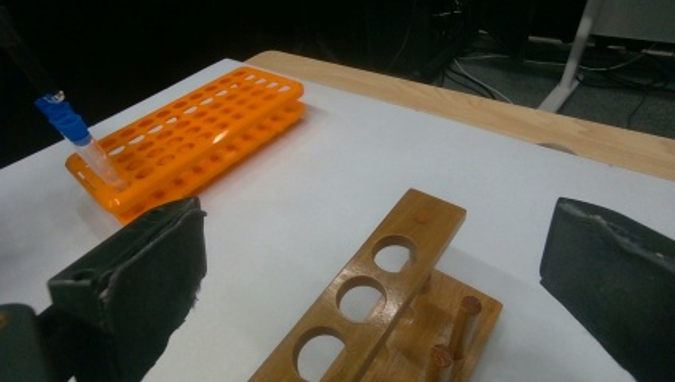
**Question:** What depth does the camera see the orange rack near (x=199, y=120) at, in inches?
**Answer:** About 15 inches.

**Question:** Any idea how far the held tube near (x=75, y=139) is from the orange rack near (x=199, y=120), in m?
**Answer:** About 0.13 metres.

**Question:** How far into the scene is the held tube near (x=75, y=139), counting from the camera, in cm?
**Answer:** About 26 centimetres.

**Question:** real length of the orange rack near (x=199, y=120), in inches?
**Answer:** About 9 inches.

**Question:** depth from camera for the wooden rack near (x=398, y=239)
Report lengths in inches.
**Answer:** About 7 inches.

